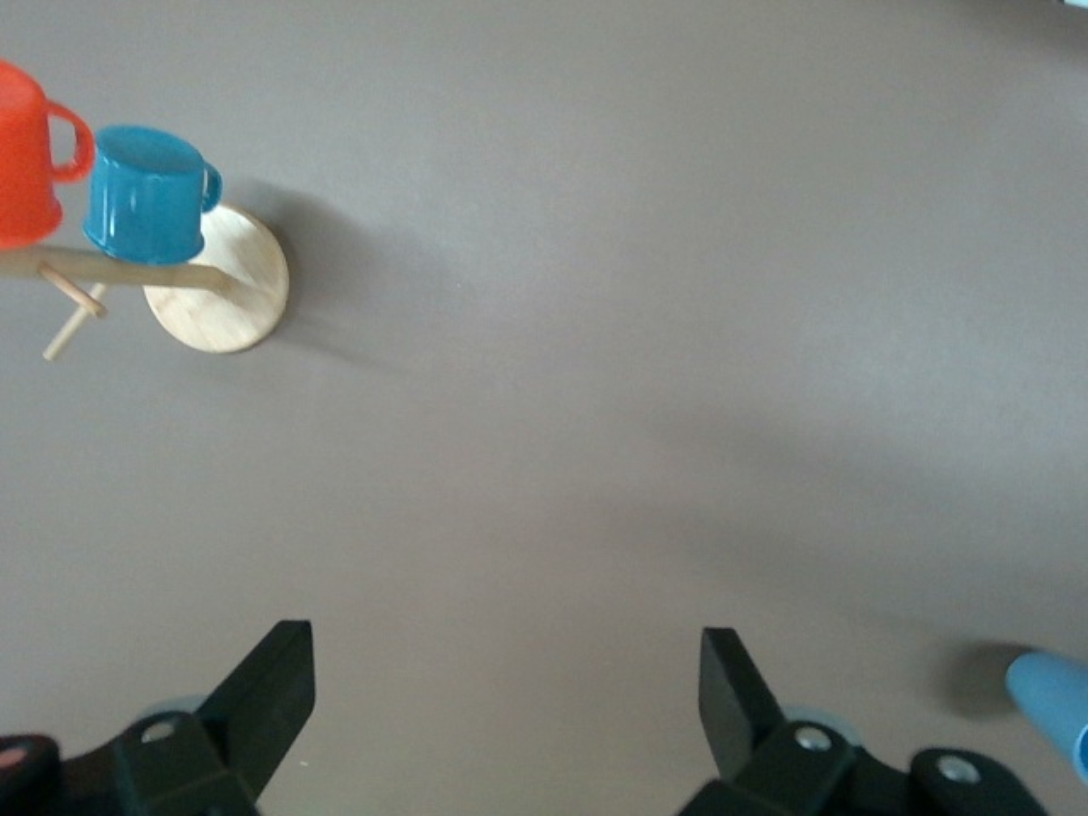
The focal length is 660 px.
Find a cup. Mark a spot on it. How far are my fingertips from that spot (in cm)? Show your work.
Where the fingertips would meet: at (508, 664), depth ≈ 16.4 cm
Cup: at (153, 182), depth ≈ 42.9 cm
Ahead = object depth − fingertip depth = 42.9 − 16.4 = 26.5 cm
Right of the fingertips ≈ -25.0 cm
Down from the fingertips ≈ -21.5 cm
Total distance = √(ahead² + right² + down²) = √(26.5² + (-25.0)² + (-21.5)²) = 42.3 cm
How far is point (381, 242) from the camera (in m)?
0.584
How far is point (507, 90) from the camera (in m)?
0.558
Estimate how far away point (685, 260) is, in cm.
57.2
